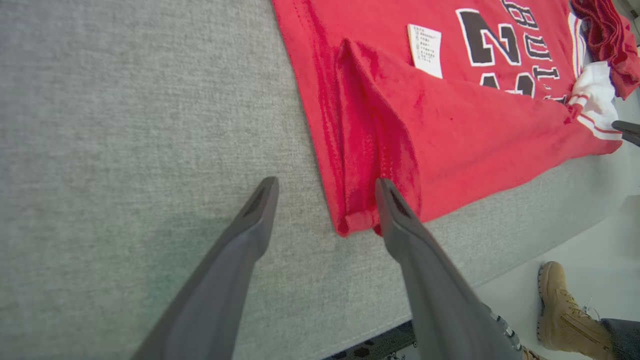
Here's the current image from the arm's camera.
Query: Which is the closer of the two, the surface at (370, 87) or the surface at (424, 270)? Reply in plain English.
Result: The surface at (424, 270) is nearer the lens.
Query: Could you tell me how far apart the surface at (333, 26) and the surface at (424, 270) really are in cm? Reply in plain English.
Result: Around 11.6 centimeters.
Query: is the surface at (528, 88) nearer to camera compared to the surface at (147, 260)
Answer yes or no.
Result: No.
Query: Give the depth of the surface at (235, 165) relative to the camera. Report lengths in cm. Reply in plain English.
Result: About 10.0 centimeters.
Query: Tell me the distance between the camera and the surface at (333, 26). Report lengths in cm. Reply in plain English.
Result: The depth is 12.0 centimeters.
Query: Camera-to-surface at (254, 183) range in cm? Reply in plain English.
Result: Around 10.3 centimeters.
